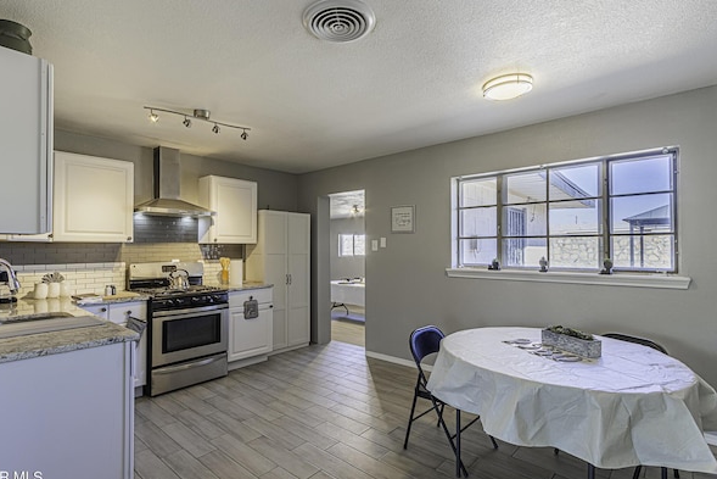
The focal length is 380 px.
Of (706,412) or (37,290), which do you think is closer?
(706,412)

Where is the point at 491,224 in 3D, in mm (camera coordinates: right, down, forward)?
(1361, -151, 3917)

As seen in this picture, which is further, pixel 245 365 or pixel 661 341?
pixel 245 365

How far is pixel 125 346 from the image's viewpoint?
1898 millimetres

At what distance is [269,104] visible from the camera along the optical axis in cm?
293

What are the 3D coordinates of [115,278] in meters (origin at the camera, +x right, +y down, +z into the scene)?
(-2.52, 0.40, 3.81)

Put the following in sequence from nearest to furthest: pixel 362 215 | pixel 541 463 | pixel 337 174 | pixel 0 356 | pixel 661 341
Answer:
pixel 0 356 → pixel 541 463 → pixel 661 341 → pixel 337 174 → pixel 362 215

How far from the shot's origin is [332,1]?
172cm

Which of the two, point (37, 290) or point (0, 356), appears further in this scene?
point (37, 290)

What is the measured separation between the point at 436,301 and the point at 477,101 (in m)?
2.09

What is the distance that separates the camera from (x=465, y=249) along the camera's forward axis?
4.09 meters

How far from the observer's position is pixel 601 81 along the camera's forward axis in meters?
2.59

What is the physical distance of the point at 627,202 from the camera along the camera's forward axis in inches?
124

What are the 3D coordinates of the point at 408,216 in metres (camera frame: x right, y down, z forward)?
(0.57, -0.27, 4.35)

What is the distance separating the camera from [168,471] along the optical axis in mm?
2276

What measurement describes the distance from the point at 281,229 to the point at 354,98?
2.51m

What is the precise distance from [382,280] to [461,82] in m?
2.58

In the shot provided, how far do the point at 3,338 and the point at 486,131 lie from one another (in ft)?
12.6

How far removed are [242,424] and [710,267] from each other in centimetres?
356

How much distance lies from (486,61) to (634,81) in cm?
113

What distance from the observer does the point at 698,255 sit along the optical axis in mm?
2727

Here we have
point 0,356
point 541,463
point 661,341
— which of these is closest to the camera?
point 0,356

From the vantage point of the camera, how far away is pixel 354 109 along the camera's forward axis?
10.1 ft
